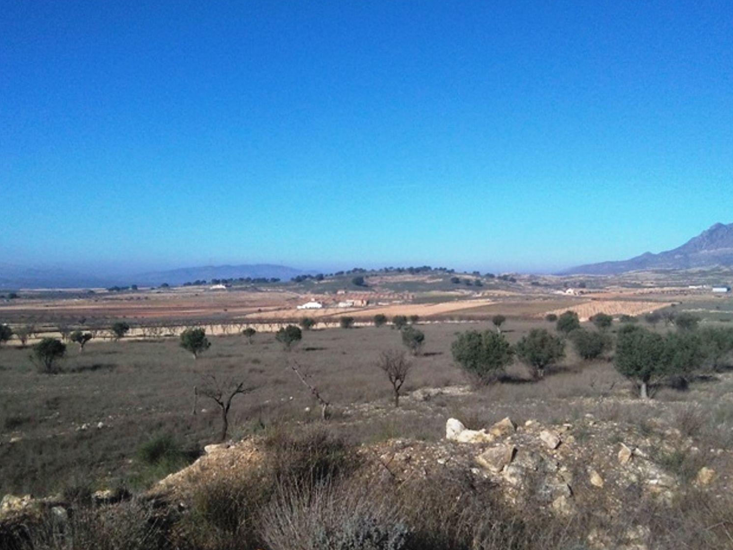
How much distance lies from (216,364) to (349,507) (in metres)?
37.7

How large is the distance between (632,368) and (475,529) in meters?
24.5

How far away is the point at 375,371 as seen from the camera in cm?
3744

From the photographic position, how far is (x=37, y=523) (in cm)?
577

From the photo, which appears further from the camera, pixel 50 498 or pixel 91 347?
pixel 91 347

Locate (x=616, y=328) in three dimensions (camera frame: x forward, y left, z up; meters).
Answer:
(54.01, -24.52, -5.30)

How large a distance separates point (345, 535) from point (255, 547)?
6.67ft

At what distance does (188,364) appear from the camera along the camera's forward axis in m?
40.9

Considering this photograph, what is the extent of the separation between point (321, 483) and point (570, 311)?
235 feet

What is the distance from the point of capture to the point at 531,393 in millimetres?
26530

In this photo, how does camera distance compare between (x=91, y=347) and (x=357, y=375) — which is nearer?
(x=357, y=375)

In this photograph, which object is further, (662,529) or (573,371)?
(573,371)

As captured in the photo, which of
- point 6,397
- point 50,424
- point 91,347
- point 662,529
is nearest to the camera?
point 662,529

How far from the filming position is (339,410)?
80.8 ft

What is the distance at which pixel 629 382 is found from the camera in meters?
29.0

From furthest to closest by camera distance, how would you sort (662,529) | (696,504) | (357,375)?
(357,375) > (696,504) > (662,529)

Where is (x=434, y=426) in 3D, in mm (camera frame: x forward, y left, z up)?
(16334, -2015, -4481)

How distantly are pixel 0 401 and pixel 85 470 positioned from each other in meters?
14.3

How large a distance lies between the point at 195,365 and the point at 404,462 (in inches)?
1330

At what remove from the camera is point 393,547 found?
4.32 metres

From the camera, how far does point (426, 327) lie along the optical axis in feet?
237

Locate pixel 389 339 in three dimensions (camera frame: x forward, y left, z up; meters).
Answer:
(60.31, -2.55, -7.09)

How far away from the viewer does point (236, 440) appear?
11.8 meters
